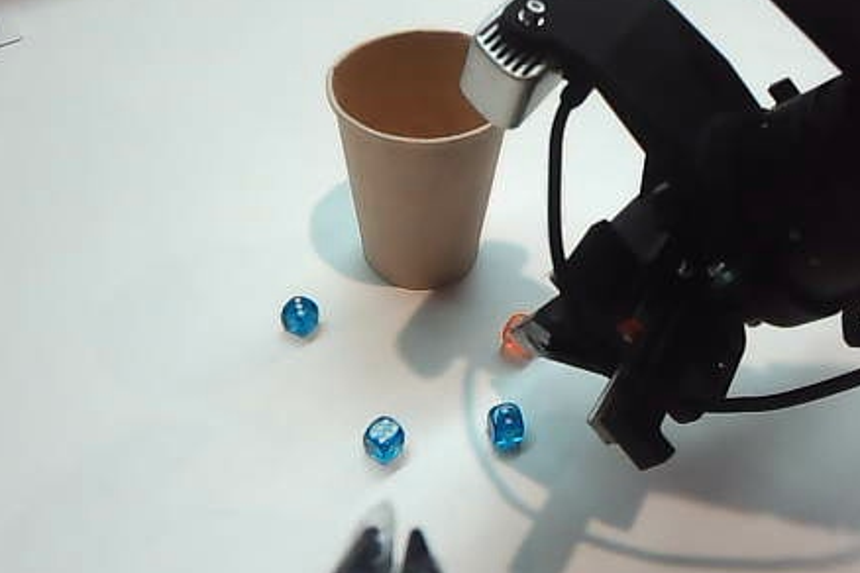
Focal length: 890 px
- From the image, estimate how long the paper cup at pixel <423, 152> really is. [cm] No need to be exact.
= 11
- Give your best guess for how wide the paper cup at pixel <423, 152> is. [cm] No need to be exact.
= 6
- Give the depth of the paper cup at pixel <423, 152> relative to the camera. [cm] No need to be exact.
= 32
